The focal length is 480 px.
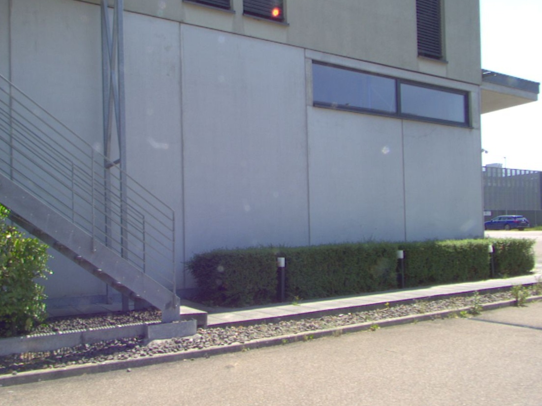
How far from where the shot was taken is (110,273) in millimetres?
5437

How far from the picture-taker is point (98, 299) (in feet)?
24.5

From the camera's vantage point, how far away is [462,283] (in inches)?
427

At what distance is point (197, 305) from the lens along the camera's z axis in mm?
7804

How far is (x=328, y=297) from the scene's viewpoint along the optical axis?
880cm

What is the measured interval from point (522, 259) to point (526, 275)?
0.51m

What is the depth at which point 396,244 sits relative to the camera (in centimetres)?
1126

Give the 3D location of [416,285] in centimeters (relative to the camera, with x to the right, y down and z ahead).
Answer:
(288, 162, 1021)

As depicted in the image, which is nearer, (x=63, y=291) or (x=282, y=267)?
(x=63, y=291)

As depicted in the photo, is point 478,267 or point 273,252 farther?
point 478,267

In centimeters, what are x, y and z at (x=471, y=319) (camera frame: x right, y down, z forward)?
(315, 180, 812)

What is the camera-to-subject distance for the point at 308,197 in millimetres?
10200

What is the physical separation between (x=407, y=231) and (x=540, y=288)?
2.84m

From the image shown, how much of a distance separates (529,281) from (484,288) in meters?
1.84

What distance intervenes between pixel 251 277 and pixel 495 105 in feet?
37.6

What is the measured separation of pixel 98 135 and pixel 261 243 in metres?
3.65

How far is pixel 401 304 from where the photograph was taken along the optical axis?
832 cm

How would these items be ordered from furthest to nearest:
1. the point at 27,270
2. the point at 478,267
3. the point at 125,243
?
the point at 478,267, the point at 125,243, the point at 27,270

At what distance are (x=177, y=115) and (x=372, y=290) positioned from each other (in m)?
4.79

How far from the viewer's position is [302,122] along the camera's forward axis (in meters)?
10.2

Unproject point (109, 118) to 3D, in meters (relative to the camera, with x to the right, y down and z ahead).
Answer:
(-2.60, -1.32, 7.57)

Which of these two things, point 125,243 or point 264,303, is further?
point 264,303

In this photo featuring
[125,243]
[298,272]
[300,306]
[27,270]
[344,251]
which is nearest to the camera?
[27,270]
